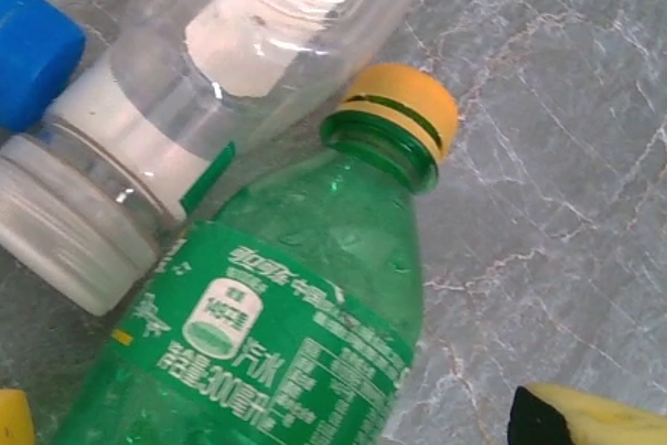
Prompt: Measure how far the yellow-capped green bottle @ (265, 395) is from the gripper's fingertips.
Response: Roughly 0.009 metres.

